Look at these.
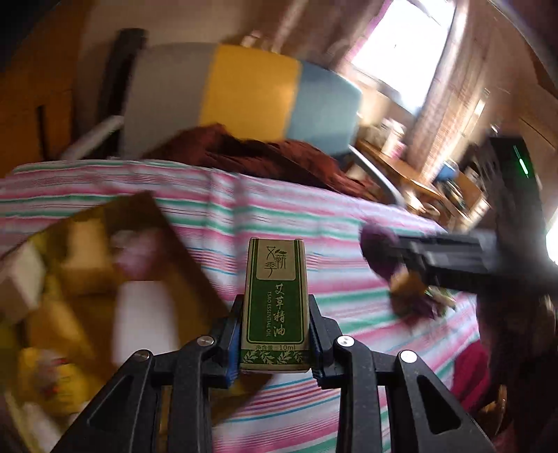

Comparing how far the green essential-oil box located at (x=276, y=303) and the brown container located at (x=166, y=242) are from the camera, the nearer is the green essential-oil box.
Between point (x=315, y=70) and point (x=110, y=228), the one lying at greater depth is point (x=315, y=70).
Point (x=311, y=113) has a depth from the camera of 856 mm.
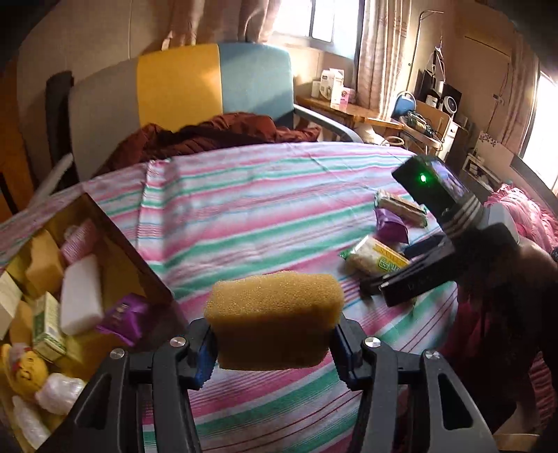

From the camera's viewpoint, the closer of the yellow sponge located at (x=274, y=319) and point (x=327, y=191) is the yellow sponge located at (x=274, y=319).
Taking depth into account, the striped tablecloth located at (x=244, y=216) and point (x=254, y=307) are 209 mm apart.
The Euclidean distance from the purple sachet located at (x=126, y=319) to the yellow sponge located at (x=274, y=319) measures 121 mm.
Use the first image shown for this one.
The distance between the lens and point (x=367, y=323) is 271 mm.
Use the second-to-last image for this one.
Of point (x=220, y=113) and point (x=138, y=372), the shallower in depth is point (x=138, y=372).
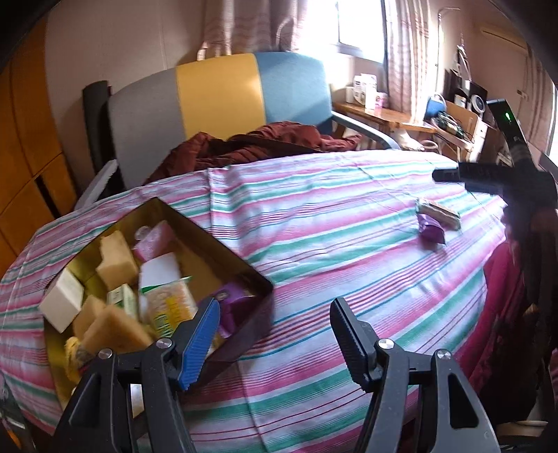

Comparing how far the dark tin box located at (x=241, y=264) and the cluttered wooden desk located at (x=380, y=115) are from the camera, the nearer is the dark tin box.
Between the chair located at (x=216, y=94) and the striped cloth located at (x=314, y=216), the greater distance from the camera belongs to the chair.
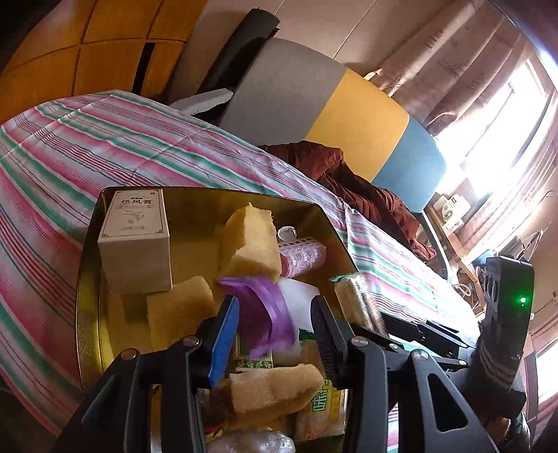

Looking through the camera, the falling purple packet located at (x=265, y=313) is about 148 mm away.
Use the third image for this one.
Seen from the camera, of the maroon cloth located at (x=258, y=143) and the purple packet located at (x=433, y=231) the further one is the maroon cloth.
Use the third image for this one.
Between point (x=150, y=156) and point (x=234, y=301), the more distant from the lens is point (x=150, y=156).
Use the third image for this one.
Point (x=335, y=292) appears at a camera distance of 237 mm.
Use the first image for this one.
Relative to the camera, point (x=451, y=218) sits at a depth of 1583 mm.
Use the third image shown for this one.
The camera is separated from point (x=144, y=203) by 307 mm.
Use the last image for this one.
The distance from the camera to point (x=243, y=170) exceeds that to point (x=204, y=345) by 290 mm.
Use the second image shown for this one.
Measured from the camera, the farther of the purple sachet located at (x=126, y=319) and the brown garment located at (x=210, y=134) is the brown garment.
